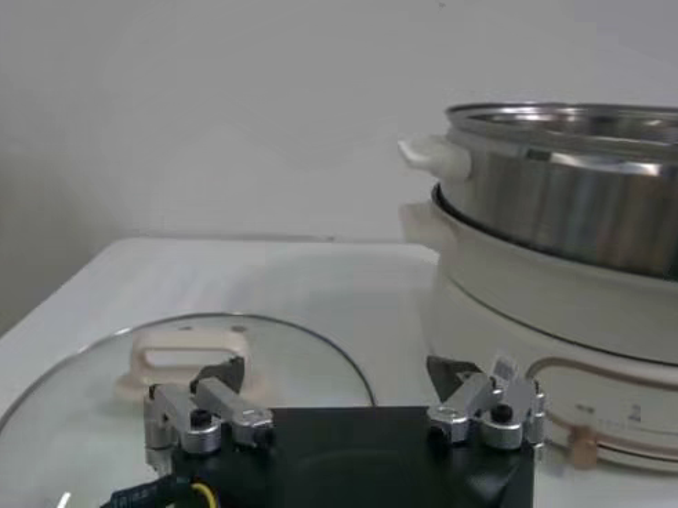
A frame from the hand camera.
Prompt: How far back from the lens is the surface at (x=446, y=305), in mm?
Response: The surface at (x=446, y=305) sits about 385 mm away.

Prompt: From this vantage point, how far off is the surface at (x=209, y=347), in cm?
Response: 31.8 cm from the camera.

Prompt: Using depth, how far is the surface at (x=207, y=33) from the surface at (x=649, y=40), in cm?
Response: 57.1 cm or so.

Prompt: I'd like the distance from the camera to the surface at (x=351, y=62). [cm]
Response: Somewhere near 60.3 cm.

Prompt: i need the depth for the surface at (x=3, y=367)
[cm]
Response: Approximately 38.4 cm.

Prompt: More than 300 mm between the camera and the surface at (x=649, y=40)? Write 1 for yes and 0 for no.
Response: 1

